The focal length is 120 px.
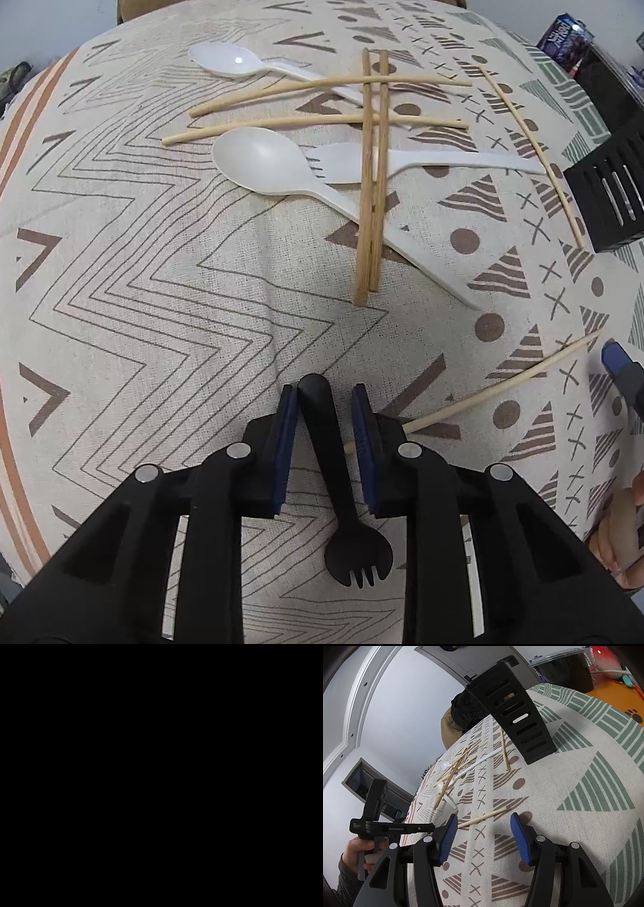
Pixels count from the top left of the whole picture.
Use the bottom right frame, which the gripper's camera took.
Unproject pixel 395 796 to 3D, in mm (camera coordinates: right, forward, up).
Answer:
(-2143, 2438, -308)

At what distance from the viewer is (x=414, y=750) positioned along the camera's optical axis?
1.90 metres

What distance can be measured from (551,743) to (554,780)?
0.05 m

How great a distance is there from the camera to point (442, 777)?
363mm

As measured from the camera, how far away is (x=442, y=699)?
1.34m

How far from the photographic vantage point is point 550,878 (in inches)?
1.53

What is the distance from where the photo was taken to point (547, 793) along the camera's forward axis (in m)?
0.11

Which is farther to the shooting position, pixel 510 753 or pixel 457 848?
pixel 510 753

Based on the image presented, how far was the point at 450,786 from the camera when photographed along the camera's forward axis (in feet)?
0.96

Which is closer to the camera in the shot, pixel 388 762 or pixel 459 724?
pixel 459 724

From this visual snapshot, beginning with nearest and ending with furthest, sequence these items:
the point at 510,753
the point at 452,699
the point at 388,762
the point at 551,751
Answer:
the point at 551,751 → the point at 510,753 → the point at 452,699 → the point at 388,762

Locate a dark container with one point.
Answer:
[567, 667]

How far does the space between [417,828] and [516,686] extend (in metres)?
0.27

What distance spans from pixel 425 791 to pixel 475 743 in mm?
245

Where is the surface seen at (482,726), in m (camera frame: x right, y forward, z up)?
(-0.004, 0.399, 0.200)

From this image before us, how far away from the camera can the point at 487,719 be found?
41.9 centimetres

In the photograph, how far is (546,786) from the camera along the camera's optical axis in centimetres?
11.9

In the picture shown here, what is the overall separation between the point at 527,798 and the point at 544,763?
0.166ft

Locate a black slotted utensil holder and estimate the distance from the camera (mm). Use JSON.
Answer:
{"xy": [515, 712], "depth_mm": 108}
